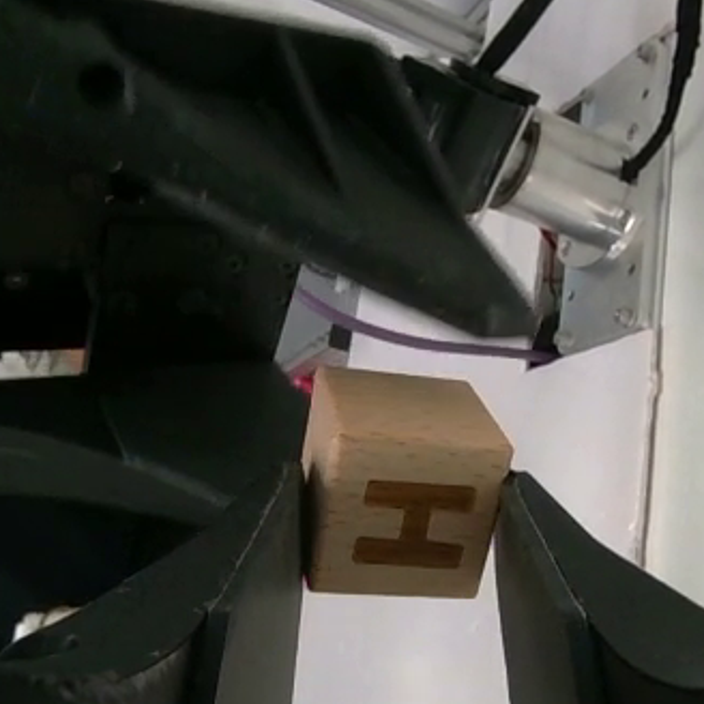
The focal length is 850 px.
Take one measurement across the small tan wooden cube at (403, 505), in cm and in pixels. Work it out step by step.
Physical span ≈ 3.8 cm
Edges: (396, 593), (414, 377)
Span in the image = sqrt((414 - 396)^2 + (593 - 377)^2) = 217 px
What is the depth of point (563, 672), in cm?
7.7
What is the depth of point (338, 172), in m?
0.151
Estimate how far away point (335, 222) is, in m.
0.140
